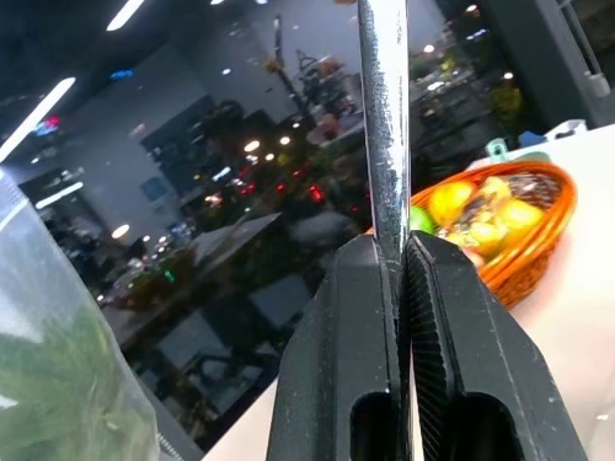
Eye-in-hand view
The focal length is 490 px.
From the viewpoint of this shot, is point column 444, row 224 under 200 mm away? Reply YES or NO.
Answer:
NO.
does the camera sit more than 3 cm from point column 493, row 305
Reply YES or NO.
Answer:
YES.
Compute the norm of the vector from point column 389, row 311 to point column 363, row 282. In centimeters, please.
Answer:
0.7 cm.
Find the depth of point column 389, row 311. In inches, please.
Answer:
2.8 in.
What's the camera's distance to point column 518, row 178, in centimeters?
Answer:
49.3 cm.
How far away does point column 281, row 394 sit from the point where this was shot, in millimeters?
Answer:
66 mm.
